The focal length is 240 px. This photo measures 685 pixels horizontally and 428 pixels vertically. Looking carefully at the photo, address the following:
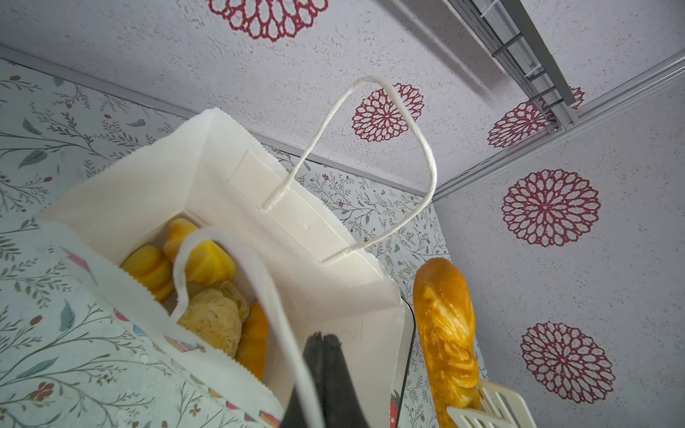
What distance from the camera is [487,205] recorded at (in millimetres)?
807

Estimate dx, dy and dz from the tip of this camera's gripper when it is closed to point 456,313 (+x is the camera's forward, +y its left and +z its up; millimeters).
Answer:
(105, -113, -29)

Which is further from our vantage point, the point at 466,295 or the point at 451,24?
the point at 451,24

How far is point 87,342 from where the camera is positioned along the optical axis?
27.6 cm

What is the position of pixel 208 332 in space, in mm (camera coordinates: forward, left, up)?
(224, 107, -105)

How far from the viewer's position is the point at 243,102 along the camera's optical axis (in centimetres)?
48.7

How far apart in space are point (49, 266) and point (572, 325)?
1.047m

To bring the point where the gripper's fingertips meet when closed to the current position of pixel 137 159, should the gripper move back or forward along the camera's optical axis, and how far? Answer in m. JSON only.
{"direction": "forward", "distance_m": 0.059}

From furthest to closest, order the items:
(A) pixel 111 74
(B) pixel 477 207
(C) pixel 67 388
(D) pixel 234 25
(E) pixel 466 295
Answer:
1. (B) pixel 477 207
2. (A) pixel 111 74
3. (D) pixel 234 25
4. (C) pixel 67 388
5. (E) pixel 466 295

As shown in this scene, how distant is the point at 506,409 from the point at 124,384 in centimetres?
39.4

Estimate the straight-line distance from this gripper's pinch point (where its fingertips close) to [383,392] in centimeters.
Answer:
11.6

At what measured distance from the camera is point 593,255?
1.977 feet

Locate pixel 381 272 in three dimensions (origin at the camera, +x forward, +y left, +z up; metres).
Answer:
(0.218, -0.054, -0.052)

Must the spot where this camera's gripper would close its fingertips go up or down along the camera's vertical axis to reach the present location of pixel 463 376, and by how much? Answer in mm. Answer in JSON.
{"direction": "down", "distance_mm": 81}

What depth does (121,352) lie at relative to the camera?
0.944ft

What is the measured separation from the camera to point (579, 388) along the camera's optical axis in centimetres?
59.4

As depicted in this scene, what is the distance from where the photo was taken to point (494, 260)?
0.771 meters

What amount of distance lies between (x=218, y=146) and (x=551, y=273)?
34.64 inches

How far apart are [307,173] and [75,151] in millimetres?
398

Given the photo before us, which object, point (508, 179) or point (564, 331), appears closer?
point (564, 331)

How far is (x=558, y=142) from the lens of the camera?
0.680 m

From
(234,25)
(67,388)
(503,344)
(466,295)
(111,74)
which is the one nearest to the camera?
(466,295)

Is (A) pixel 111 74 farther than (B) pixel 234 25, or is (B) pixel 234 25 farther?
(A) pixel 111 74

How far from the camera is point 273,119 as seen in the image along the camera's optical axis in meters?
0.535

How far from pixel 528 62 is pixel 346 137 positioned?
0.373 metres

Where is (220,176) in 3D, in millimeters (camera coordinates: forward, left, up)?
(219, 93, 31)

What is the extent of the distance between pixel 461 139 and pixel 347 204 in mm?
381
